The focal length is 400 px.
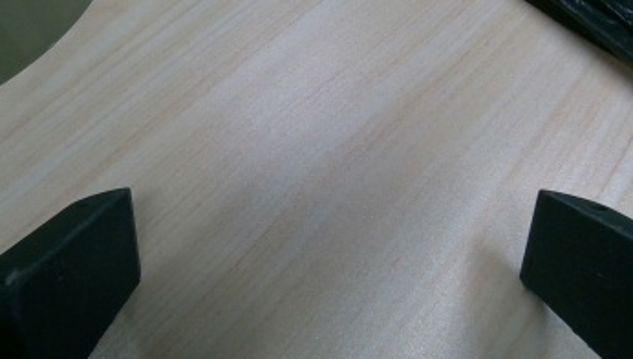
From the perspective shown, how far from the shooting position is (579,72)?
0.427ft

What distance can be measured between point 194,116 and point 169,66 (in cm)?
2.2

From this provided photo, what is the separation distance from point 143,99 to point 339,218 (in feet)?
0.227

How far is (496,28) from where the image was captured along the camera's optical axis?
0.137m

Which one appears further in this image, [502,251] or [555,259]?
[502,251]

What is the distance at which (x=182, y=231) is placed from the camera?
101mm

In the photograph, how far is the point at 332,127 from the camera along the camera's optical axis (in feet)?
0.383

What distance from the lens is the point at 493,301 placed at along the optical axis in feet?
0.319

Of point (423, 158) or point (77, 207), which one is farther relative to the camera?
point (423, 158)

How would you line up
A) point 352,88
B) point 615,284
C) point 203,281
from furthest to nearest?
point 352,88 → point 203,281 → point 615,284

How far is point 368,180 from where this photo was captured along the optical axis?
0.359 ft

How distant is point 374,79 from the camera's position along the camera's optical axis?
0.125 m

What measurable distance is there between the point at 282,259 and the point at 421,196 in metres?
0.041

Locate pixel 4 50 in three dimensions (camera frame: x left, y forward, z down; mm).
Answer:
(93, 112, -38)

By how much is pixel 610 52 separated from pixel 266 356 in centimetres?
14.2

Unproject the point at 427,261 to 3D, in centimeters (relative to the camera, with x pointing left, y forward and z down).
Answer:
(-2.7, 10.1, 2.0)

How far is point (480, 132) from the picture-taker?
4.65 inches

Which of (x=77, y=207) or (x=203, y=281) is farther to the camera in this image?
(x=203, y=281)

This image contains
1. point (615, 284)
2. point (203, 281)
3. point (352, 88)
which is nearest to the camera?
point (615, 284)

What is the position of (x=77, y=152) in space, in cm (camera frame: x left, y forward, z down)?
(6.8, 10.9, -0.8)

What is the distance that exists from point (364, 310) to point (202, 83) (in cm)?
8.1

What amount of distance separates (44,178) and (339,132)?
83 millimetres

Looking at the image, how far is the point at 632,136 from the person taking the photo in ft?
0.393
